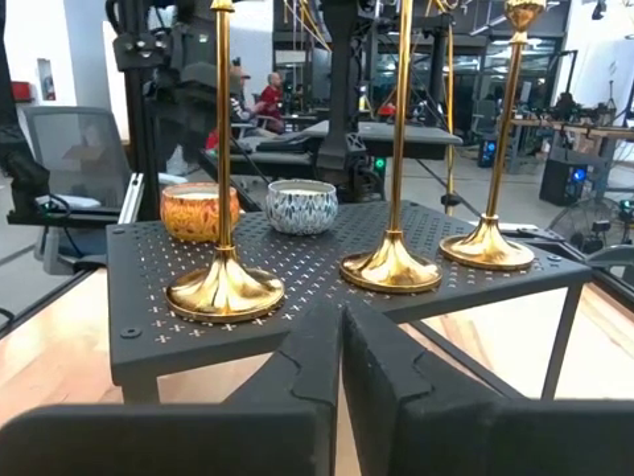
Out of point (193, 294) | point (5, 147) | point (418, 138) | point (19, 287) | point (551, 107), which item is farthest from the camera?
point (551, 107)

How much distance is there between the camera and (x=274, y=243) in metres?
0.340

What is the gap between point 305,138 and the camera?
1.304 metres

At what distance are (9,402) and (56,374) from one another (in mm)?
43

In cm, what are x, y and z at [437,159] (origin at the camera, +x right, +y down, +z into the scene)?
(34.0, -22.2, 122.5)

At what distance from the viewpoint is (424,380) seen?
0.211 feet

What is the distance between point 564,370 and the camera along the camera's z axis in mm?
427

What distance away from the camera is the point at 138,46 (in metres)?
0.437

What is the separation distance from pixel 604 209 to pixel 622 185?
1.744 meters

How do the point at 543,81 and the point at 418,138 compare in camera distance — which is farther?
the point at 543,81

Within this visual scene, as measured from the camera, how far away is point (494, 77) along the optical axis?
19.806 feet

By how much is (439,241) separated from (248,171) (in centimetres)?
100.4

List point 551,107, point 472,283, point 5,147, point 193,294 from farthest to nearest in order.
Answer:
point 551,107, point 5,147, point 472,283, point 193,294

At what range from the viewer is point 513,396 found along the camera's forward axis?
0.381 m

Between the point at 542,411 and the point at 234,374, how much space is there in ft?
1.287

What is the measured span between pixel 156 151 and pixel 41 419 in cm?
77.6

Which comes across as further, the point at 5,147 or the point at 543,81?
the point at 543,81

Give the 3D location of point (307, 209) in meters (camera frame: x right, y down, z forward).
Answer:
(-0.009, -0.024, 0.358)

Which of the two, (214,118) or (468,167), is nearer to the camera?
(214,118)

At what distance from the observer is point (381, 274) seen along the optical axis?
266 mm

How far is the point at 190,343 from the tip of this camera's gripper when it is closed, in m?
0.114

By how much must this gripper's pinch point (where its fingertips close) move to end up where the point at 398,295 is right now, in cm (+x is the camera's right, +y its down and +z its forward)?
(4.2, 1.5, 14.8)

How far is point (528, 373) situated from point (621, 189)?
423.8cm

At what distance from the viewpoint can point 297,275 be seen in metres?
0.282

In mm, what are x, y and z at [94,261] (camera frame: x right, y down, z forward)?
(-328, 34, 616)

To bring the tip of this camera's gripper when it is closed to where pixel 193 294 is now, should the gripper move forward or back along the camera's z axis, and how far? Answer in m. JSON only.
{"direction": "forward", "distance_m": 0.118}

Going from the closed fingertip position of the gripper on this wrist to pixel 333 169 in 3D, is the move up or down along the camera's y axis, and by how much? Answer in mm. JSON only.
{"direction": "up", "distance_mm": 134}
